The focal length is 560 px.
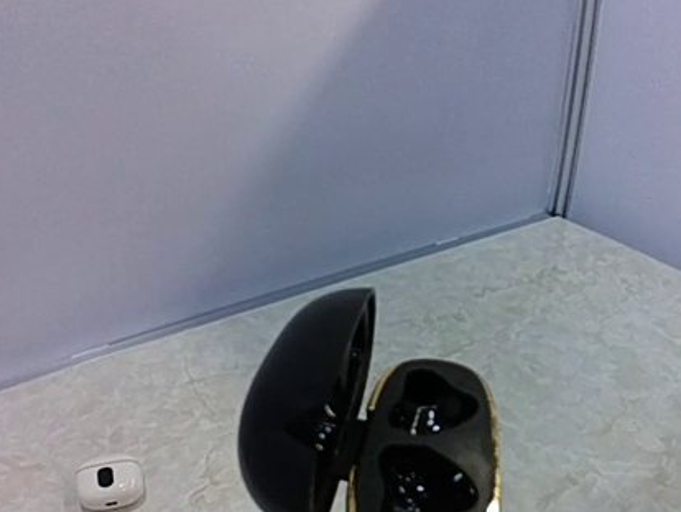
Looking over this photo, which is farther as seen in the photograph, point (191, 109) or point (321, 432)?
point (191, 109)

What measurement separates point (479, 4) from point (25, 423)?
730 mm

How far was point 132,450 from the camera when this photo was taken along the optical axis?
0.425 m

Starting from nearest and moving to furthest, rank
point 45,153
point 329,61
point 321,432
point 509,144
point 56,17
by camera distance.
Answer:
point 321,432 → point 56,17 → point 45,153 → point 329,61 → point 509,144

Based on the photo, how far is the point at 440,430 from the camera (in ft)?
0.292

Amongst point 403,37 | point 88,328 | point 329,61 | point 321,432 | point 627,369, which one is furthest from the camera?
point 403,37

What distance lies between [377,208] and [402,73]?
17.8cm

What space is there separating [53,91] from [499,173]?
650mm

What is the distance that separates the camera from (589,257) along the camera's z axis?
76.7cm

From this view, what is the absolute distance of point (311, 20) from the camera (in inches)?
22.81

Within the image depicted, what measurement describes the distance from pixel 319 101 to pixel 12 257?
0.370 meters

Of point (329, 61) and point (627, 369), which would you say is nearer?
point (627, 369)

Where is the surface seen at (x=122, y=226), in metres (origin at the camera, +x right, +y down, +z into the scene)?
(-0.223, -0.031, 0.546)

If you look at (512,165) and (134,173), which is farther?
(512,165)

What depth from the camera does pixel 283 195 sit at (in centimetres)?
64.5

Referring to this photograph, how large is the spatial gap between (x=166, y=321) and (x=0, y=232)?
0.215m

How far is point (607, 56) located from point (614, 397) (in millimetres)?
618

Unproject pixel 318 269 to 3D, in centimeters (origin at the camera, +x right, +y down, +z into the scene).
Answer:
(-2.8, 1.7, 71.5)

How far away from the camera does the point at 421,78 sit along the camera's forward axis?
2.282 feet

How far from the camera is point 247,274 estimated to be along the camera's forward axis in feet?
2.154

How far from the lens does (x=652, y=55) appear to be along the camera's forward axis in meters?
0.758

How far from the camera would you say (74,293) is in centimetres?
53.8

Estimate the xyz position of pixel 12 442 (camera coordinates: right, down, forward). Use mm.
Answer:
(-294, 157, 421)
